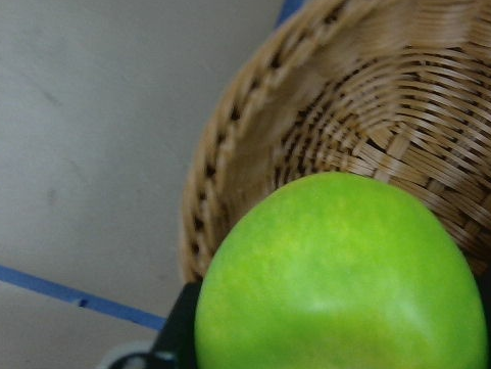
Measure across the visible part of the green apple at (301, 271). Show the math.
Physical size ≈ 7.9 cm
Edges: (208, 271), (470, 271)
Size in pixels = 470 - 208 = 262 px
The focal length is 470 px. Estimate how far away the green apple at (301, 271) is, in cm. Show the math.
Depth = focal length · physical size / size in pixels = 470 · 7.9 / 262 = 14.2 cm
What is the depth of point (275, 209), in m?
0.147
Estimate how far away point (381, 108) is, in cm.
25.0
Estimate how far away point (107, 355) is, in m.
0.294
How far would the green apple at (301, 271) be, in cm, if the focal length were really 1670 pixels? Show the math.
Depth = focal length · physical size / size in pixels = 1670 · 7.9 / 262 = 50.4 cm
